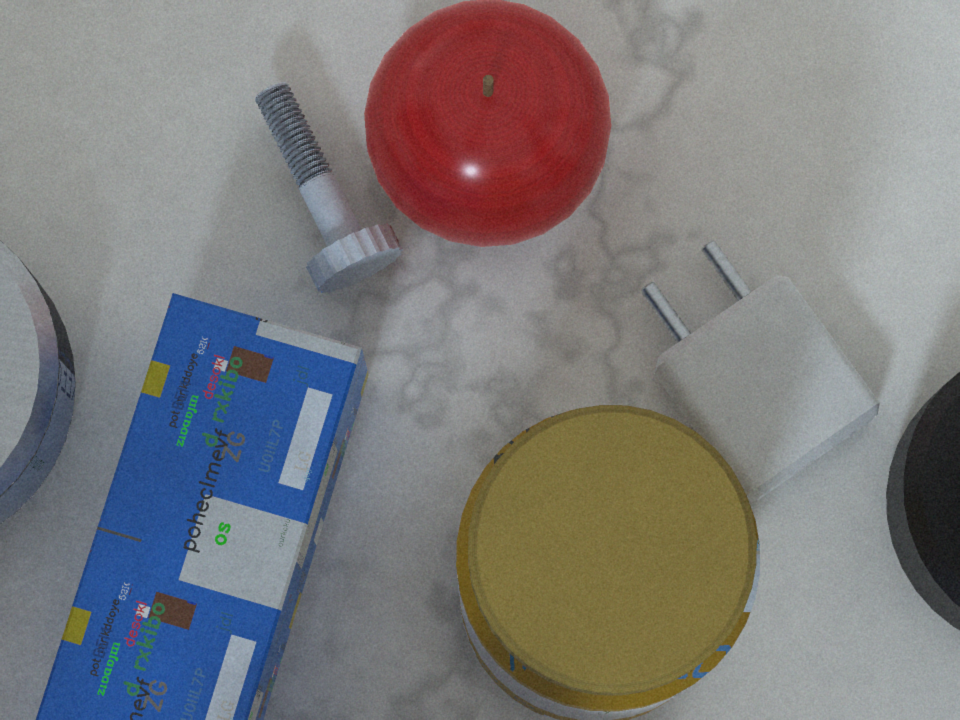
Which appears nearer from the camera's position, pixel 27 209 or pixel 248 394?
pixel 248 394

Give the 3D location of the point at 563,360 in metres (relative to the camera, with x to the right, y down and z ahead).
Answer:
(0.021, 0.000, 0.662)

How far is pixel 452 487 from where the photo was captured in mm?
656

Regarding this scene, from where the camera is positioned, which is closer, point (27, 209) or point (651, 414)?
point (651, 414)

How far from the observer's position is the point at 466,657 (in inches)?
25.54

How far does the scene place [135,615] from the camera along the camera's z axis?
61.1cm

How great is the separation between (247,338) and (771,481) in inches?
5.30

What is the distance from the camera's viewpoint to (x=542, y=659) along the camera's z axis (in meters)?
0.536

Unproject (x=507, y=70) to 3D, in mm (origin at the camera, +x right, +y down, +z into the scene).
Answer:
(7, -69, 618)

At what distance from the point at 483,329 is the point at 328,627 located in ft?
0.282

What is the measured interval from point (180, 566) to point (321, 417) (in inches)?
1.92

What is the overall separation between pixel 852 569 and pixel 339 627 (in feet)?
0.428

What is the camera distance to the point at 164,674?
60.8 cm

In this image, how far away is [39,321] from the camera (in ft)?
2.066

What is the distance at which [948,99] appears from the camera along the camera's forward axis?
674mm

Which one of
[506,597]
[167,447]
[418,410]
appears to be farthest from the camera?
[418,410]

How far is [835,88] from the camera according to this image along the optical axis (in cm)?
67.5

